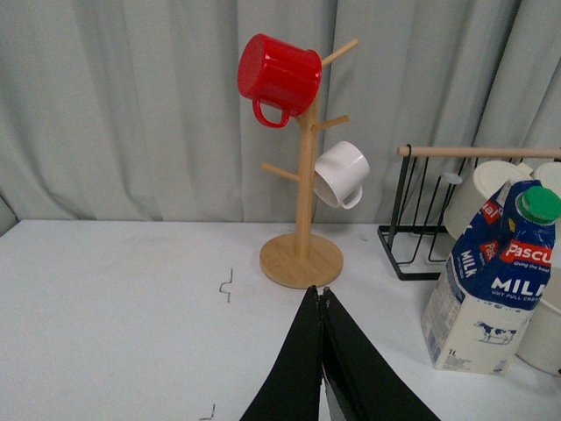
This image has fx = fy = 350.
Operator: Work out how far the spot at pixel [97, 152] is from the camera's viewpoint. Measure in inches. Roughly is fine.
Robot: 21 in from the camera.
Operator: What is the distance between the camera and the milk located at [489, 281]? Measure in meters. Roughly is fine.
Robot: Close to 0.30 m.
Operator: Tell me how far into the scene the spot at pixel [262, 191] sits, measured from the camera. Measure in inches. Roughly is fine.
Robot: 23 in from the camera.
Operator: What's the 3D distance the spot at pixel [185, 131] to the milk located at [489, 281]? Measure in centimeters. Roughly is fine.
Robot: 43 cm or so.
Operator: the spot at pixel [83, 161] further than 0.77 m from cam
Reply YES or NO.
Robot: NO
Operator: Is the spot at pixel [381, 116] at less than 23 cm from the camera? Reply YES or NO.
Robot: NO
